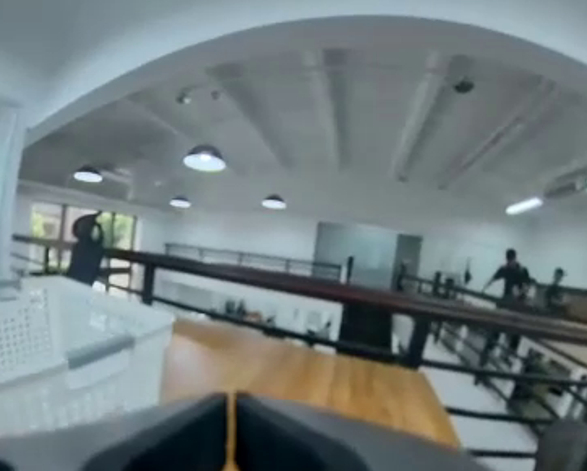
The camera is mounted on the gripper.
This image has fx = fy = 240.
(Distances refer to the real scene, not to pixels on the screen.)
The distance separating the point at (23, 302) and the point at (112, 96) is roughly 6.3 ft.
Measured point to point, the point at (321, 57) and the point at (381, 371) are 12.3 ft apart.
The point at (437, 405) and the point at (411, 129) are 15.7 ft apart.
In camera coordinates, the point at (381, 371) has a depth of 2.3 ft.
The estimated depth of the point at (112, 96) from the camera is 4.9 ft.
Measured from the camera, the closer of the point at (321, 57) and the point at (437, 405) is the point at (437, 405).
